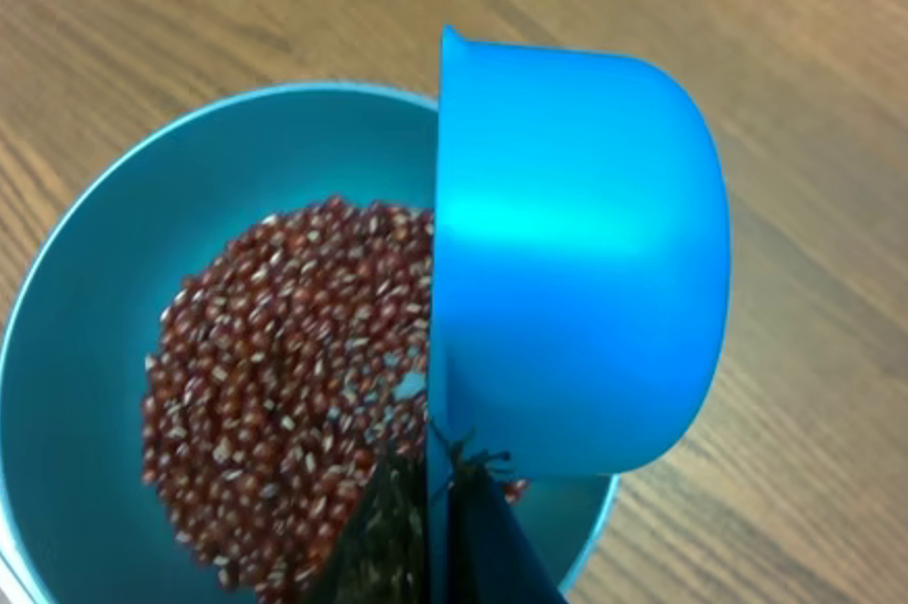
Roughly how long would you say the small blue scoop at 582,260 is?
[A] 40 millimetres
[B] 23 millimetres
[C] 125 millimetres
[D] 71 millimetres
Answer: [D]
distance from camera to the small blue scoop at 582,260?
[A] 280 millimetres
[B] 138 millimetres
[C] 197 millimetres
[D] 97 millimetres
Answer: [D]
distance camera the bowl at 296,144
[A] 994 millimetres
[B] 364 millimetres
[C] 601 millimetres
[D] 220 millimetres
Answer: [D]
